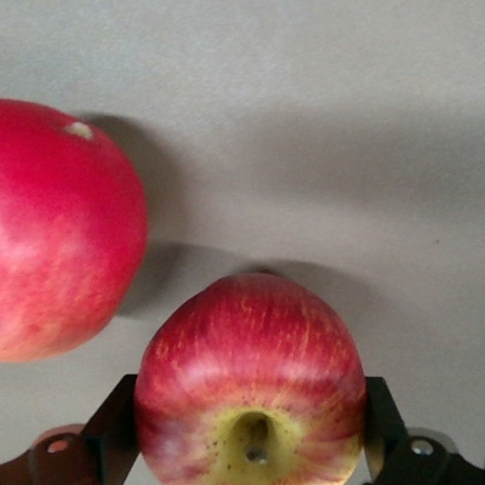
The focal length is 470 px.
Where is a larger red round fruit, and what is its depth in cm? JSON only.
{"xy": [18, 206], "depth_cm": 11.5}
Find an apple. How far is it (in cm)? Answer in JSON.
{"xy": [250, 397], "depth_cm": 12.7}
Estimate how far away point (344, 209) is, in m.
0.173
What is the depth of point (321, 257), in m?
0.178
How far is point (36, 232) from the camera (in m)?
0.116
